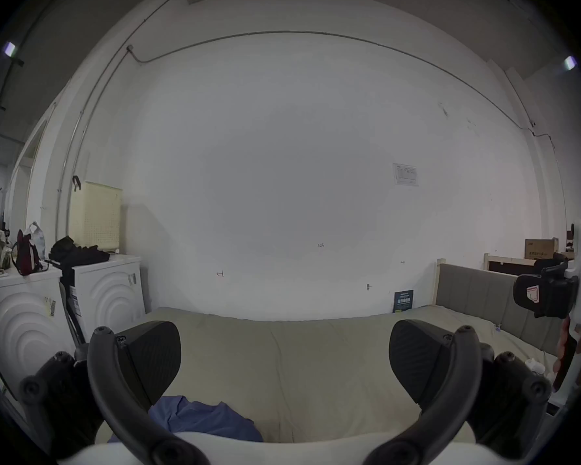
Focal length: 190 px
Question: Compared with the spot at pixel (196,301), is the spot at pixel (376,327) closer to the camera? Write 1 for yes and 0 for no.
Answer: 1

Question: how far between the spot at pixel (449,253) and the spot at pixel (281,107)
Tell me briefly.
Answer: ~67.9 inches

Question: Does this frame include the bed? Write 1 for yes and 0 for no.
Answer: 1

